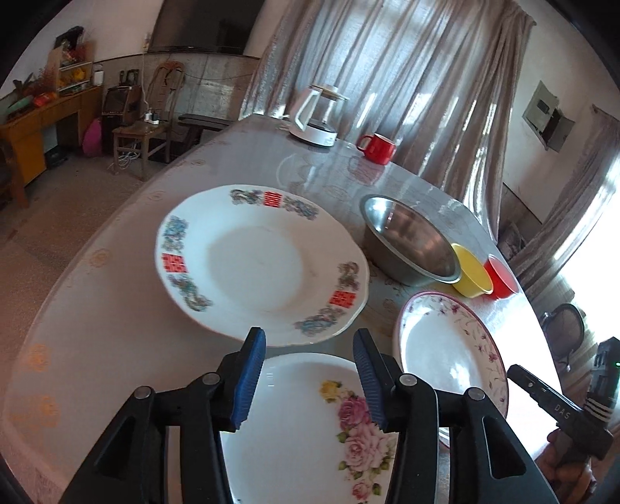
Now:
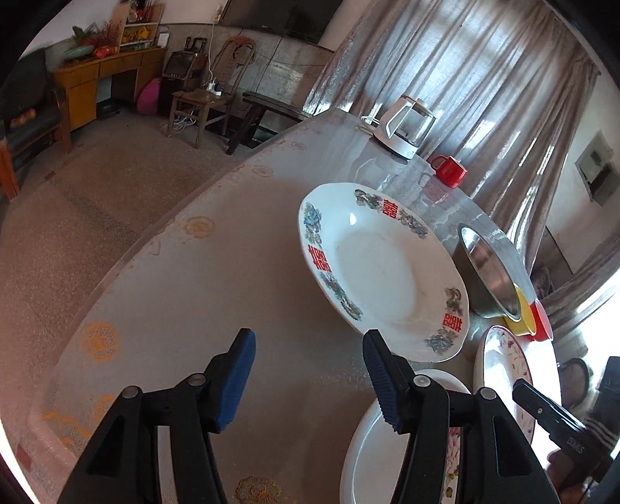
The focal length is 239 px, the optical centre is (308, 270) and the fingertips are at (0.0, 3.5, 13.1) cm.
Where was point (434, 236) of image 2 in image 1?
[327, 214]
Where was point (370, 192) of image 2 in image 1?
[250, 189]
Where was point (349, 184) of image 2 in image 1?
[225, 186]
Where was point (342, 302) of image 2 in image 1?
[187, 297]
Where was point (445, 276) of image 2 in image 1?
[340, 252]
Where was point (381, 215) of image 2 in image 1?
[262, 208]
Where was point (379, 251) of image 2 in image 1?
[260, 242]
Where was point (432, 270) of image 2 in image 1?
[323, 249]
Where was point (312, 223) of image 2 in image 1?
[174, 233]
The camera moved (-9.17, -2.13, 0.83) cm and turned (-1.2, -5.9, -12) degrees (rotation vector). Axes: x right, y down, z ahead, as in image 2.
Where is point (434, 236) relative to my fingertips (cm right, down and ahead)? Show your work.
Match in image 1: (327, 214)
Lens distortion: too large to triangulate
Estimated depth ≈ 26.0 cm
Right of the camera ≈ 15.5 cm
Down from the camera ≈ -4.2 cm
Offset = (right, down, depth) - fingertips = (15.5, -4.2, 26.0) - (0.0, 3.5, 13.1) = (15.5, -7.7, 12.9) cm
If I closed now, would that point be between the fingertips? no
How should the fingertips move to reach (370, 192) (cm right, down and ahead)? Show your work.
Match in image 1: (250, 189)
Lens distortion: too large to triangulate
Estimated depth ≈ 25.4 cm
Right of the camera ≈ 7.1 cm
Down from the camera ≈ -8.9 cm
Offset = (right, down, depth) - fingertips = (7.1, -8.9, 25.4) - (0.0, 3.5, 13.1) = (7.1, -12.4, 12.3) cm
If I closed now, would that point be between the fingertips? no
